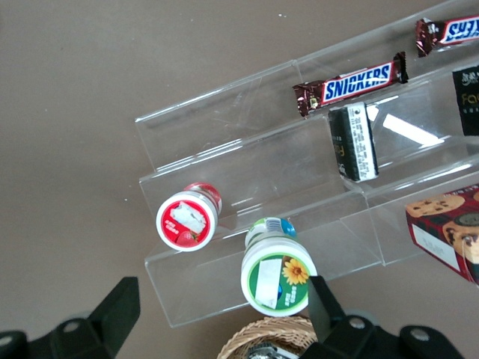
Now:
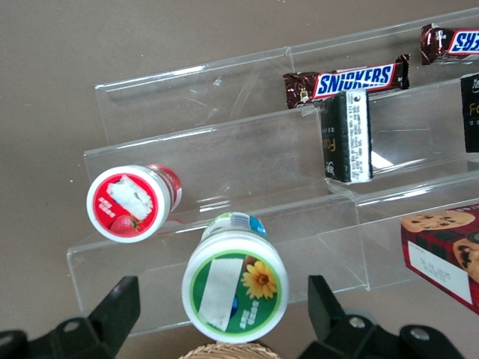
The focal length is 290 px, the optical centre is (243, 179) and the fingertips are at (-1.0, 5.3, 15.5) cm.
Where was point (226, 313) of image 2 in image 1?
[274, 297]
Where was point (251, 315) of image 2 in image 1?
[292, 296]
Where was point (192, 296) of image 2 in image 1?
[249, 288]
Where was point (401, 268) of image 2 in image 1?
[410, 245]
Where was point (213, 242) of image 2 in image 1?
[258, 249]
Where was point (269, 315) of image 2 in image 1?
[304, 294]
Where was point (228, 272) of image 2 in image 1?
[272, 269]
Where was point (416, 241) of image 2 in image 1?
[418, 224]
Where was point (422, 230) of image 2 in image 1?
[421, 216]
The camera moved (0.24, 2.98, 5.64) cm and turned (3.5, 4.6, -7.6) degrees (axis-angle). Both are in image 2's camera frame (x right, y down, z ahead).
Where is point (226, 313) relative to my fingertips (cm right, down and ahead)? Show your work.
Match in image 1: (274, 297)
Lens distortion: small
With the camera's turn undone = (274, 297) rotated by (-3.5, -4.6, 7.6) degrees = (234, 319)
Shift in x = 234 - 226 = 8 px, too small to triangulate
Estimated depth: about 14.3 cm
Right of the camera = (x - centre x) * depth / focal length = (226 - 243) * 14.3 / 290 = -0.8 cm
Down from the camera = (y - centre y) * depth / focal length = (313 - 179) * 14.3 / 290 = 6.6 cm
Offset = (right, down, depth) - fingertips = (-0.8, 6.6, 14.3) - (-1.0, 5.3, 15.5) = (0.2, 1.3, -1.2) cm
If I closed now, would that point be between the fingertips? maybe
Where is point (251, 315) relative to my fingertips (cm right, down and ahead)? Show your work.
Match in image 1: (292, 296)
Lens distortion: small
With the camera's turn undone = (292, 296) rotated by (-3.5, -4.6, 7.6) degrees = (252, 320)
Shift in y = 320 - 315 = 5 px, too small to triangulate
Estimated depth: about 14.4 cm
Right of the camera = (x - centre x) * depth / focal length = (251 - 243) * 14.4 / 290 = 0.4 cm
Down from the camera = (y - centre y) * depth / focal length = (315 - 179) * 14.4 / 290 = 6.8 cm
Offset = (right, down, depth) - fingertips = (0.4, 6.8, 14.4) - (-1.0, 5.3, 15.5) = (1.4, 1.5, -1.1) cm
If I closed now, would that point be between the fingertips? maybe
